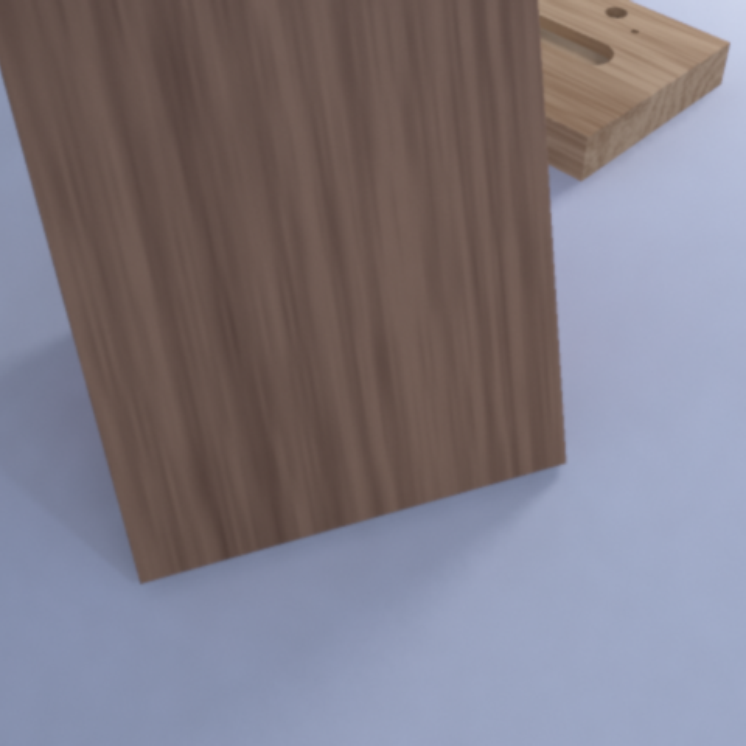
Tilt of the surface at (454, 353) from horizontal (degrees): 70
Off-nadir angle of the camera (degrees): 45
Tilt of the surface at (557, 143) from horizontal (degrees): 90
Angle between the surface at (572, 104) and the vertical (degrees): 90
